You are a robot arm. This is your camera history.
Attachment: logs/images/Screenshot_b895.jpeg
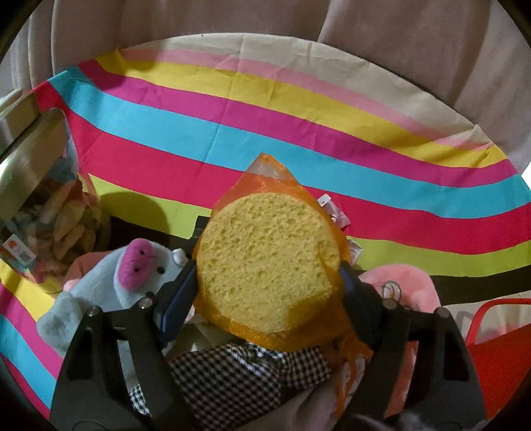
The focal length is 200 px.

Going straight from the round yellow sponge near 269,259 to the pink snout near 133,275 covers 0.08 metres.
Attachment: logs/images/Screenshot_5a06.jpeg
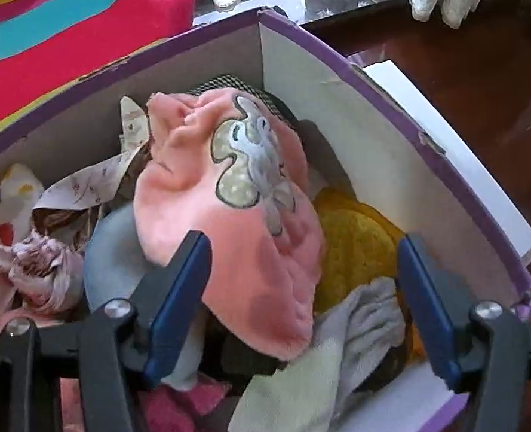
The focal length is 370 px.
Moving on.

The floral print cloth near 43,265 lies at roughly 0.17 metres from the camera.
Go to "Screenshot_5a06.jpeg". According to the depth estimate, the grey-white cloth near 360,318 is 0.20 metres from the camera.
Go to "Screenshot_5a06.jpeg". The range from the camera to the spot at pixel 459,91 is 0.96 metres.
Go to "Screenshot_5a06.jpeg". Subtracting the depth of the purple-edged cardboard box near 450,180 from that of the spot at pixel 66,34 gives 0.04 metres.
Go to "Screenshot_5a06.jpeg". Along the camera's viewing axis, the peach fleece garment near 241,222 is 0.16 metres out.
